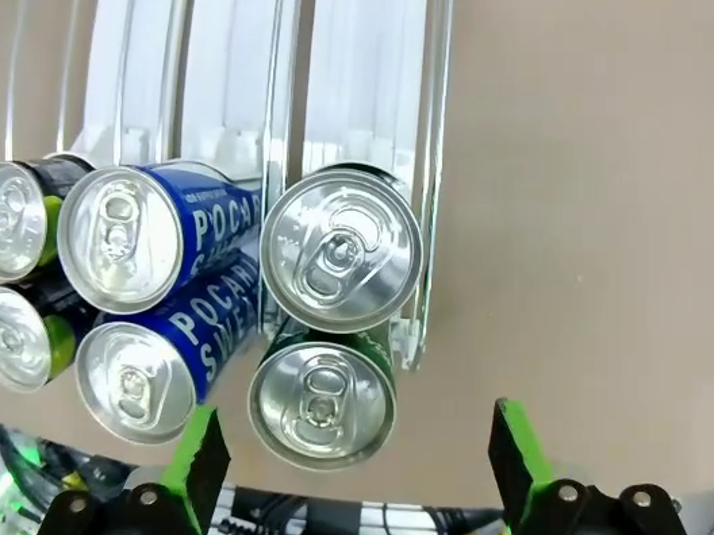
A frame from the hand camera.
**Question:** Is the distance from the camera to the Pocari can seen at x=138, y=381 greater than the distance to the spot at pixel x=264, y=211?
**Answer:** No.

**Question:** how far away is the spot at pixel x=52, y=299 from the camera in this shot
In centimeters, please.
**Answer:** 19.6cm.

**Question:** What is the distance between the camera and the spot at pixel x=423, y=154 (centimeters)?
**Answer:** 28.1cm.

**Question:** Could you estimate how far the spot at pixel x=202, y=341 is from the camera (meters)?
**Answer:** 0.180m.

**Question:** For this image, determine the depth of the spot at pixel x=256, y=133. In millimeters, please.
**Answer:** 277mm.

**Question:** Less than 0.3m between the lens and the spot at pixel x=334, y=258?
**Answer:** Yes.

